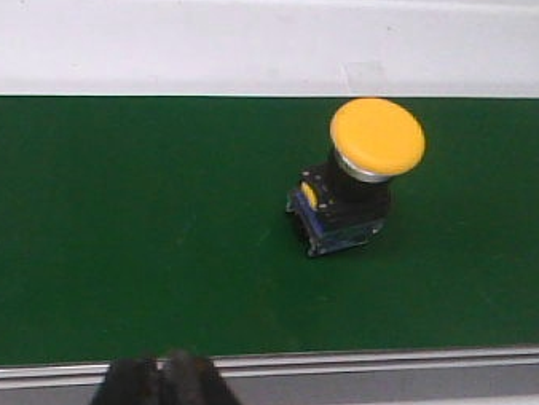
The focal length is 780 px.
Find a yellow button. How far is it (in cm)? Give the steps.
Location: (375, 131)
Opposite edges: (330, 136), (423, 136)
Apparent span = 423 - 330 = 93 px
Physical span: about 3.7 cm
Distance from the camera = focal length * physical span / apparent span = 780 * 3.7 / 93 = 31.0 cm
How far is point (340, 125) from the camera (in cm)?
32.4
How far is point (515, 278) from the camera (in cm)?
37.7
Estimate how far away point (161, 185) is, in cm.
38.1
